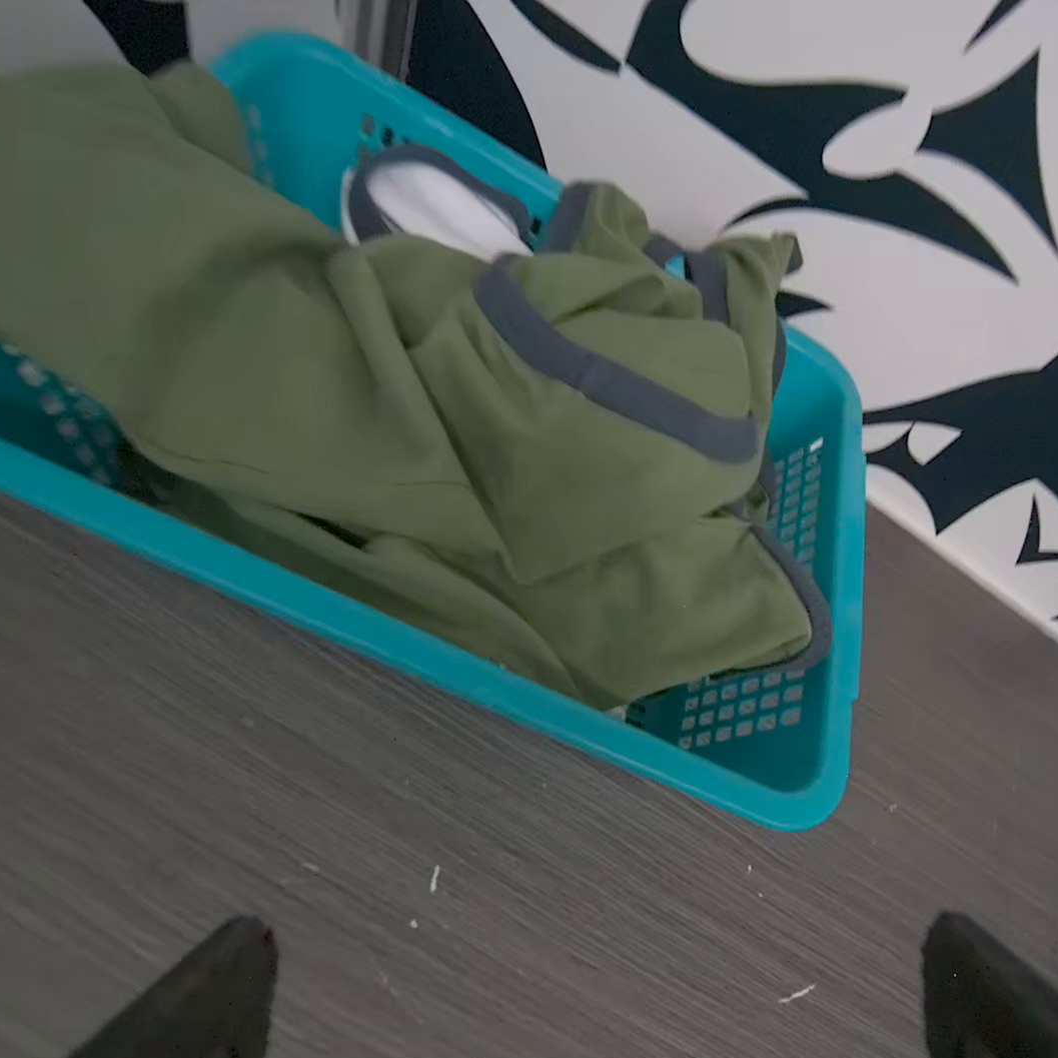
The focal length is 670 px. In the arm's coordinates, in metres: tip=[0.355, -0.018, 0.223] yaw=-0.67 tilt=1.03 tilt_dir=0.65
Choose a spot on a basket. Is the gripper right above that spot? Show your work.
Basket: at (542, 712)
Going straight down, the gripper lands at: (369, 985)
Error right in the image ≈ 0.033 m
Error up in the image ≈ 0.074 m
Image right, in the arm's axes = (cos(yaw), sin(yaw)) = (cos(-0.67), sin(-0.67)) = (0.784, -0.621)
Image up, in the arm's axes = (-sin(yaw), cos(yaw)) = (0.621, 0.784)
Move = error right × image right + error up × image up = 0.033 × (0.784, -0.621) + 0.074 × (0.621, 0.784) = (0.072, 0.038) m
Target = tip + move = (0.355, -0.018) + (0.072, 0.038) = (0.427, 0.020) m
Length of the move = √(0.072² + 0.038²) = 0.081 m
Lined up (within 0.02 m)? 0.081 ≥ 0.02, so no
